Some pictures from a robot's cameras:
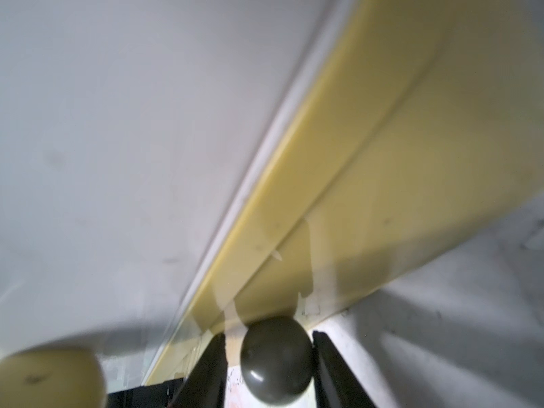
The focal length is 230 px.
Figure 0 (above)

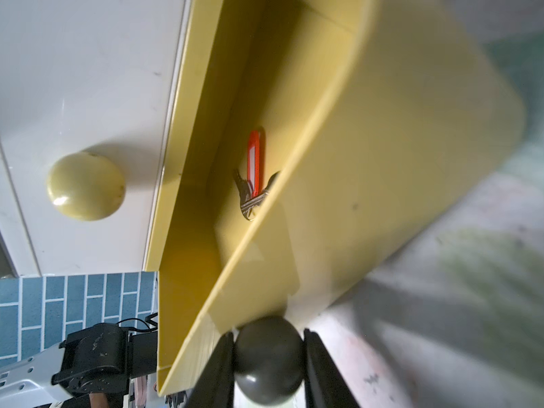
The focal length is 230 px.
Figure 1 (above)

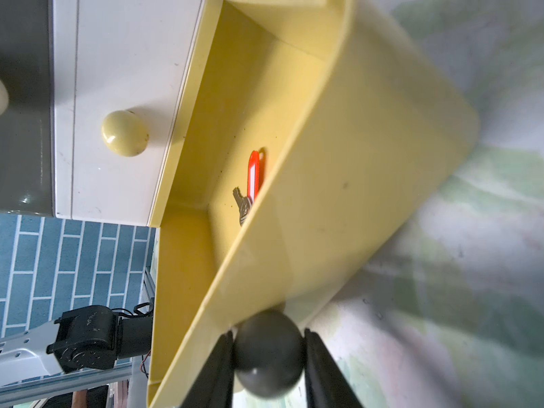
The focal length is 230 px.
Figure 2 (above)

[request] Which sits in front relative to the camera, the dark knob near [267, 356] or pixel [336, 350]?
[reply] Measured from the camera, the closer of the dark knob near [267, 356] and pixel [336, 350] is the dark knob near [267, 356].
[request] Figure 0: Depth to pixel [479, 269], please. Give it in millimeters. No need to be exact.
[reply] The camera depth at pixel [479, 269] is 66 mm.
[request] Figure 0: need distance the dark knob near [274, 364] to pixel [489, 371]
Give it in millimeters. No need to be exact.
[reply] The actual distance between the dark knob near [274, 364] and pixel [489, 371] is close to 59 mm.
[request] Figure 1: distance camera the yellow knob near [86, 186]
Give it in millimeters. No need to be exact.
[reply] The yellow knob near [86, 186] appears at a camera distance of 88 mm.
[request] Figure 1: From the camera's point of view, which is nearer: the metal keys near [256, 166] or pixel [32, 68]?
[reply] Of the metal keys near [256, 166] and pixel [32, 68], the one in front from the camera's view is pixel [32, 68].
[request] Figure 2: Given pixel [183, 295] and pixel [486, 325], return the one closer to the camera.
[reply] Looking at pixel [183, 295] and pixel [486, 325], what sits nearer the lens is pixel [486, 325].
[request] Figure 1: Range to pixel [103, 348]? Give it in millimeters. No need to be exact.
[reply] Pixel [103, 348] appears at a camera distance of 332 mm.
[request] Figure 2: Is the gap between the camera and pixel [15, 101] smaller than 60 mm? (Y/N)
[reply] N
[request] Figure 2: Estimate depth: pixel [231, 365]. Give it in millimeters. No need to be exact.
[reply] Measured from the camera, pixel [231, 365] is 82 mm away.
